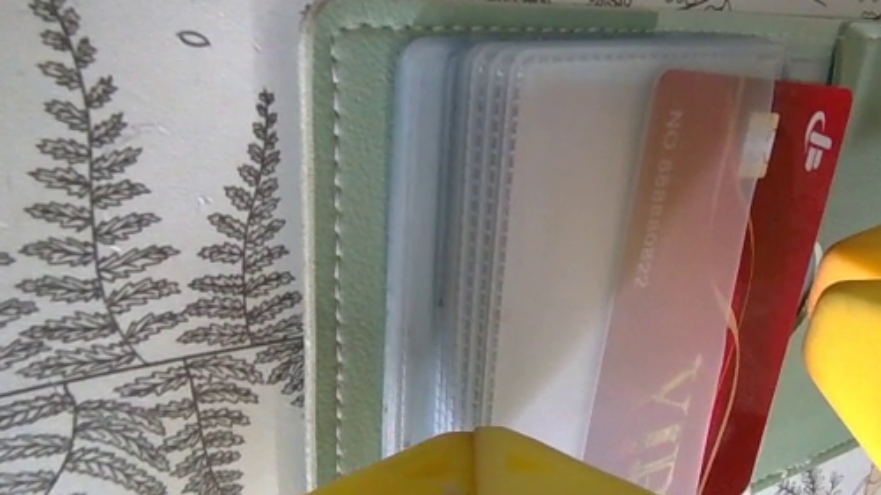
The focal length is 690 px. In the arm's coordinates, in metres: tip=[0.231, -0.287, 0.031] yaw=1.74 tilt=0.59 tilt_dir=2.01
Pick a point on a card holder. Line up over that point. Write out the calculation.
Card holder: pixel (355, 36)
Where the gripper would land: (417, 406)
Gap right in the picture ≈ -0.007 m
Gap up in the picture ≈ 0.057 m
Picture right, in the arm's axes = (cos(yaw), sin(yaw)) = (cos(1.74), sin(1.74)) = (-0.168, 0.986)
Picture up, in the arm's axes = (-sin(yaw), cos(yaw)) = (-0.986, -0.168)
Move = gap right × picture right + gap up × picture up = -0.007 × (-0.168, 0.986) + 0.057 × (-0.986, -0.168) = (-0.055, -0.016) m
Target = tip + move = (0.231, -0.287) + (-0.055, -0.016) = (0.176, -0.303) m
Distance to move = √((-0.055)² + (-0.016)²) = 0.057 m
Lined up to begin with (within 0.02 m)? 0.057 ≥ 0.02, so no
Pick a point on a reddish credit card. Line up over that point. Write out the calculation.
Reddish credit card: pixel (788, 203)
Where the gripper would land: (417, 406)
Gap right in the picture ≈ 0.067 m
Gap up in the picture ≈ 0.026 m
Picture right, in the arm's axes = (cos(yaw), sin(yaw)) = (cos(1.74), sin(1.74)) = (-0.168, 0.986)
Picture up, in the arm's axes = (-sin(yaw), cos(yaw)) = (-0.986, -0.168)
Move = gap right × picture right + gap up × picture up = 0.067 × (-0.168, 0.986) + 0.026 × (-0.986, -0.168) = (-0.037, 0.062) m
Target = tip + move = (0.231, -0.287) + (-0.037, 0.062) = (0.194, -0.225) m
Distance to move = √((-0.037)² + 0.062²) = 0.072 m
Lined up to begin with (within 0.02 m)? 0.072 ≥ 0.02, so no
